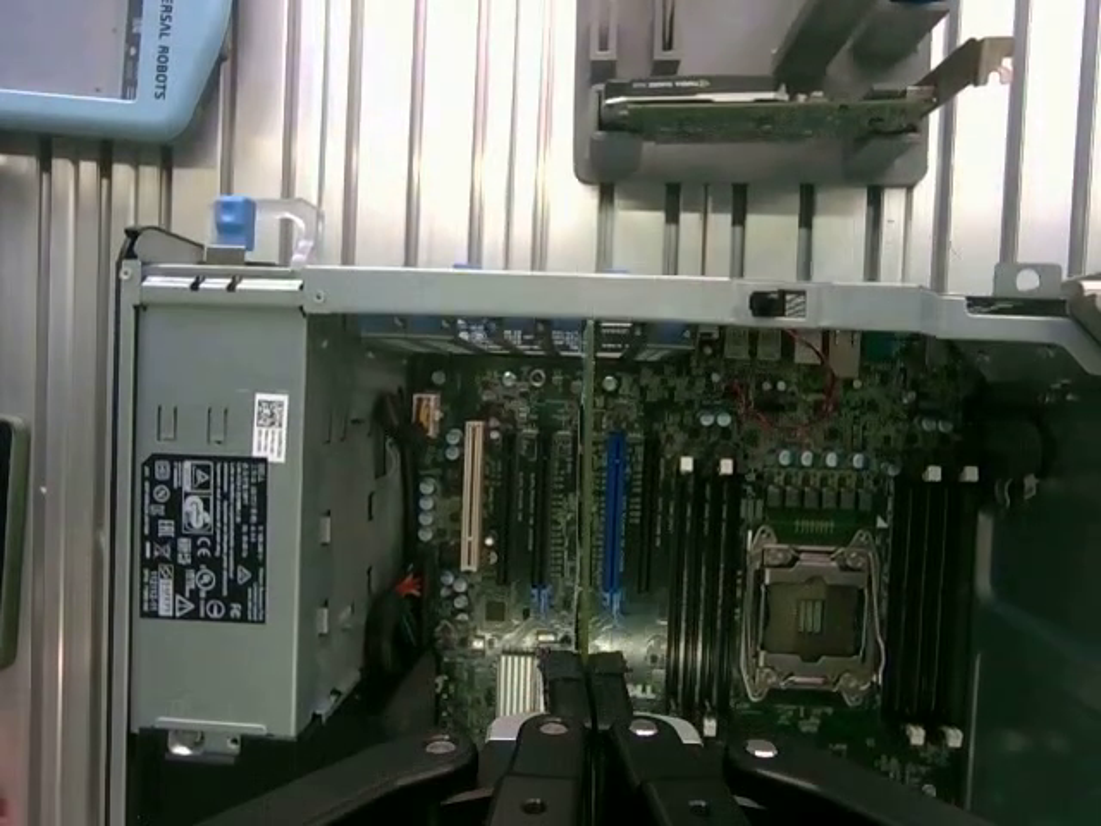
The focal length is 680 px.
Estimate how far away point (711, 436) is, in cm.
38.9
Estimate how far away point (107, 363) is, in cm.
42.8
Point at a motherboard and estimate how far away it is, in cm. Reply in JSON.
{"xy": [731, 506], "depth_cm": 38.8}
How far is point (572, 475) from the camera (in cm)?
39.5
